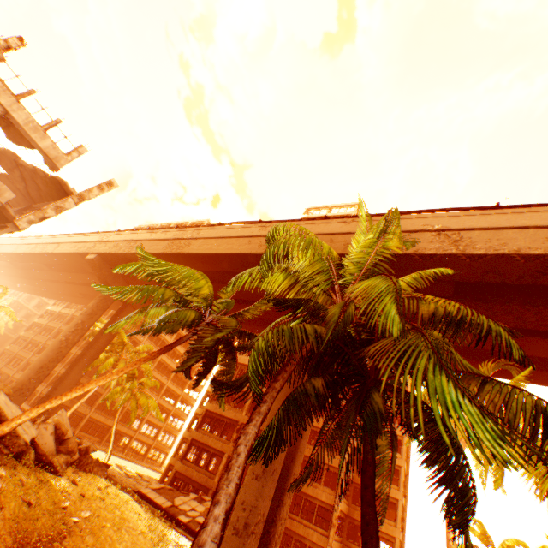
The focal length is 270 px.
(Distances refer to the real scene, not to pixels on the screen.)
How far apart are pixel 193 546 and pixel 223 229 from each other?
65.2 feet

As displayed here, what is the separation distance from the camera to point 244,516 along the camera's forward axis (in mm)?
11797

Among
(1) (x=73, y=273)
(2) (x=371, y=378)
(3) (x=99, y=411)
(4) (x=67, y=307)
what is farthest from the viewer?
(4) (x=67, y=307)

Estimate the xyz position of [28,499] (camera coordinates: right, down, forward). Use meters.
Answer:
(-9.74, 8.95, 10.88)

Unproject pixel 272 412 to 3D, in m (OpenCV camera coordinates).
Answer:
(-0.07, 7.33, 14.52)

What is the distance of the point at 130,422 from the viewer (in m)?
26.3

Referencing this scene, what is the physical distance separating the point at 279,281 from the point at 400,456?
3253 centimetres

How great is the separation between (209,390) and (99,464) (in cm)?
1566

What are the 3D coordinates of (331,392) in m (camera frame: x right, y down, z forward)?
(1.48, 3.04, 7.03)

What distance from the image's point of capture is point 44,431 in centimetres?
1558

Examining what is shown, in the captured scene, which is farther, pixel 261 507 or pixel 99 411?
pixel 99 411

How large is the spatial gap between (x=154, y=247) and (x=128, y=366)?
15.4m

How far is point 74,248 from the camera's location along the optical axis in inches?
1227

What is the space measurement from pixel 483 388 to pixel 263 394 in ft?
13.8

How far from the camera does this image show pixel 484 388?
17.1 ft

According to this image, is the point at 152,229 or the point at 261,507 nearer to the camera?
the point at 261,507

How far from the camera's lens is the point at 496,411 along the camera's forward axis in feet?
15.4

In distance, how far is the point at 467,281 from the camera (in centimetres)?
1409

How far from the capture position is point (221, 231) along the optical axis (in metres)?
21.9

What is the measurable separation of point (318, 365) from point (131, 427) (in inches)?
1965

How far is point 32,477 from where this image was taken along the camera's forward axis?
11.8 m

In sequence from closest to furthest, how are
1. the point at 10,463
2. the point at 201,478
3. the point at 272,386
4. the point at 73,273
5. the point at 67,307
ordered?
1. the point at 272,386
2. the point at 10,463
3. the point at 201,478
4. the point at 73,273
5. the point at 67,307

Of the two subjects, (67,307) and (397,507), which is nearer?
(397,507)
